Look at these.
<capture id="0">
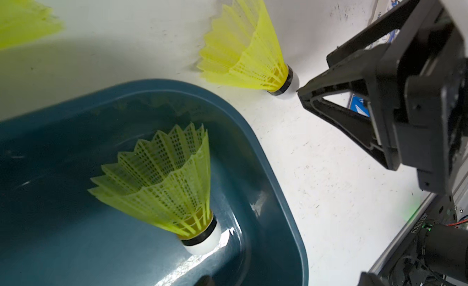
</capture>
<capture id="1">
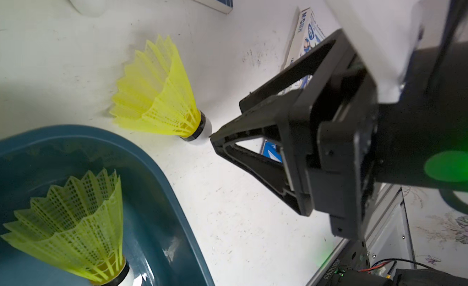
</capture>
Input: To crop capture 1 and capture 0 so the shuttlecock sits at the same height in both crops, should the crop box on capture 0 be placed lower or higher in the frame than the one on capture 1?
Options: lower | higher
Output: higher
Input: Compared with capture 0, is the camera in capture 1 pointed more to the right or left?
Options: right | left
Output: right
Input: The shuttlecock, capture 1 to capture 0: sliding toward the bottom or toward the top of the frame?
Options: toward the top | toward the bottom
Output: toward the top
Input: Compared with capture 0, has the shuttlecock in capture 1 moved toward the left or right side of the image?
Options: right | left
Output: left
